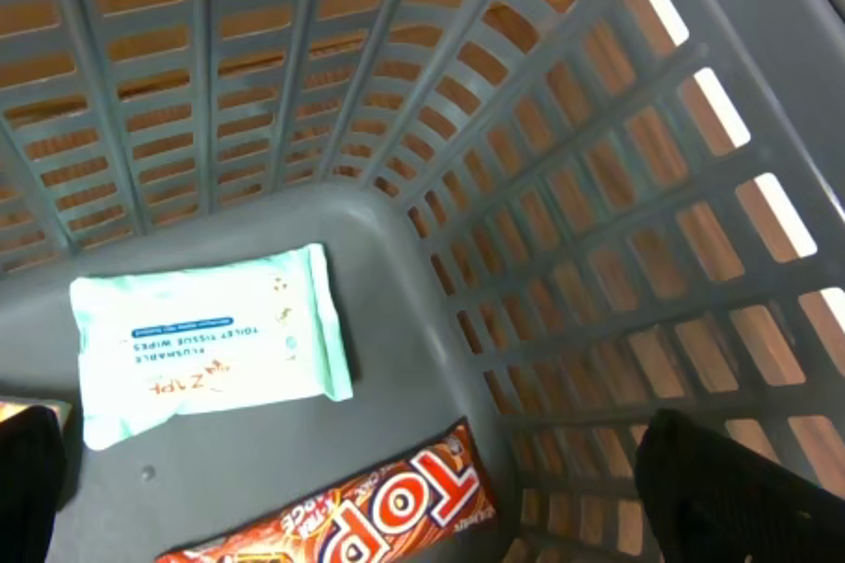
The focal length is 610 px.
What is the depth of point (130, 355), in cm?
28.7
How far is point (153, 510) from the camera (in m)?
0.29
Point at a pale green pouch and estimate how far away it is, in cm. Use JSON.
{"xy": [207, 339], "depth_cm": 29.8}
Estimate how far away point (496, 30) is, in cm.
22.8
